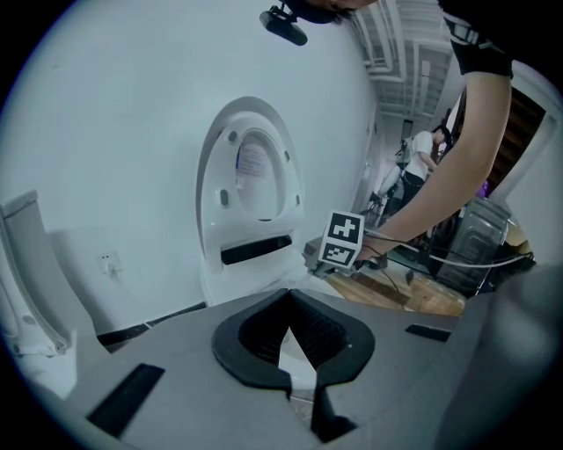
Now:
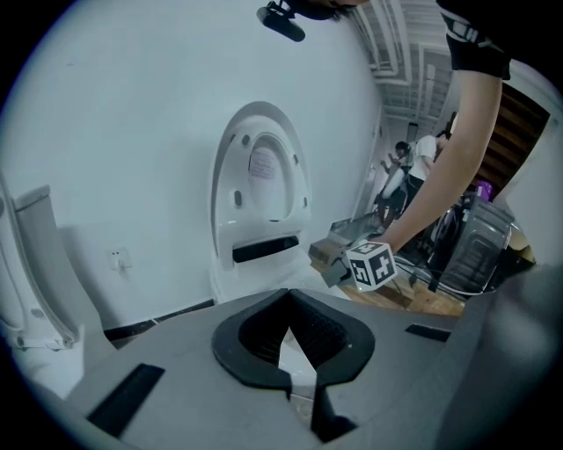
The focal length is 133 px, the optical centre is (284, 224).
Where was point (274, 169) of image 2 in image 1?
[265, 166]
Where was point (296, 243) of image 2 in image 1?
[290, 242]
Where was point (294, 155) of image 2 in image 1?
[285, 151]
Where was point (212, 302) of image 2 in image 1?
[204, 305]
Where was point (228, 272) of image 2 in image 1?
[217, 274]
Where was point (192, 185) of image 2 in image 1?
[179, 184]
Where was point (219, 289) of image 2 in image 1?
[208, 292]
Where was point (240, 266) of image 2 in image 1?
[230, 268]
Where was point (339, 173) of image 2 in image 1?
[334, 171]
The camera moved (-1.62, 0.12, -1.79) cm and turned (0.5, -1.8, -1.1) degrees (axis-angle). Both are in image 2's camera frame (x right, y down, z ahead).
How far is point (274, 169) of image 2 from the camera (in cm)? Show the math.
Same point in image 1: (265, 166)
Lens distortion: small
With the camera's turn undone = (265, 166) rotated by (-0.5, 1.8, 1.1) degrees = (270, 167)
Disparity in x = 270 - 274 = -4 px, too small to triangulate
Depth ≈ 51.2 cm
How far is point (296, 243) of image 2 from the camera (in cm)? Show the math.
Same point in image 1: (290, 242)
Lens distortion: small
With the camera's turn undone = (290, 242) rotated by (-0.5, 1.8, 1.1) degrees = (294, 243)
Disparity in x = 294 - 296 = -2 px, too small to triangulate
Depth ≈ 57.8 cm
